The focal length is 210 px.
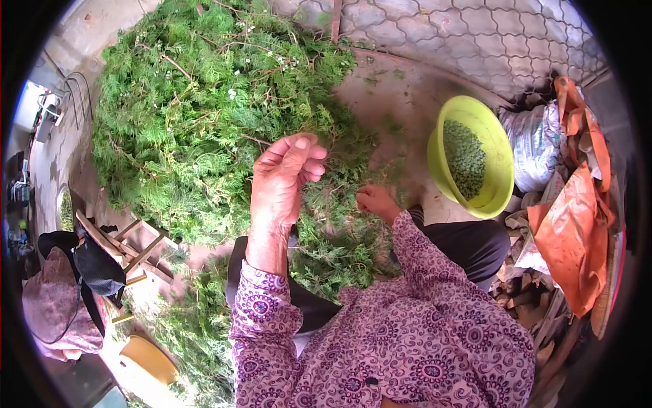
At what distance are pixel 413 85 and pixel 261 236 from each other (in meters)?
0.903

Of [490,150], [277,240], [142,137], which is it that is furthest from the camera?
[490,150]

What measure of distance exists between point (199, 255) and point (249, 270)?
0.608 meters

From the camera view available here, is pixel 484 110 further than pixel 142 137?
Yes

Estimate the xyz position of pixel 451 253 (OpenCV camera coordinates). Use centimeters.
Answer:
(31.8, 12.4, 42.8)

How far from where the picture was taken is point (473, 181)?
72.5 centimetres

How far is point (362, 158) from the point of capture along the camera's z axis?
28.39 inches

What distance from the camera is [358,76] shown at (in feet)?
2.438

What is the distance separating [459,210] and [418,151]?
31.8 cm

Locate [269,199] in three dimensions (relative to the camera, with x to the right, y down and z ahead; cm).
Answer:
(-5.5, -0.4, 21.4)

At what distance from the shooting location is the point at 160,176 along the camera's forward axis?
550mm

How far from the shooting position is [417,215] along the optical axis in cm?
73.2

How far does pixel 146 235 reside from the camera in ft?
2.243

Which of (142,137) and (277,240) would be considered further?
(142,137)

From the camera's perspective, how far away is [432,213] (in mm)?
752

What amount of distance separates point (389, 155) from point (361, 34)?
0.578 metres

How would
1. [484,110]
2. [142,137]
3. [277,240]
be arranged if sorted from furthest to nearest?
[484,110] > [142,137] > [277,240]

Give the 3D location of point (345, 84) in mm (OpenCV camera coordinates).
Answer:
(92, -469, 732)

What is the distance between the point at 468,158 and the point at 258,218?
34.02 inches

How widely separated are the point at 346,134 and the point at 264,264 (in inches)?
22.86

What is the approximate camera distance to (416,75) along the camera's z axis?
2.481 feet

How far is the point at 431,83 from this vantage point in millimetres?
762
